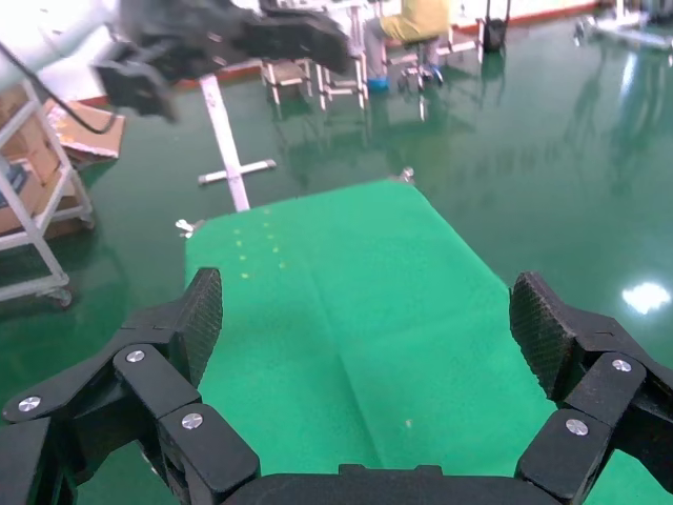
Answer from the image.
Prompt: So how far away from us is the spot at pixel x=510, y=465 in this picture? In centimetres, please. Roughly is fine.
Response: 56cm

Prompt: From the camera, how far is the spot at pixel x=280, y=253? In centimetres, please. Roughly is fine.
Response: 98cm

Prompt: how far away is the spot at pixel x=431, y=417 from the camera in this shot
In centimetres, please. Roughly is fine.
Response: 63cm

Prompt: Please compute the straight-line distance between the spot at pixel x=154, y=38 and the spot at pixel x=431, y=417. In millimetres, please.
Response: 554mm

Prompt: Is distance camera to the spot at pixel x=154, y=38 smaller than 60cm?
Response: yep

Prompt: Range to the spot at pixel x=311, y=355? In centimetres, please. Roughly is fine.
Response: 74cm

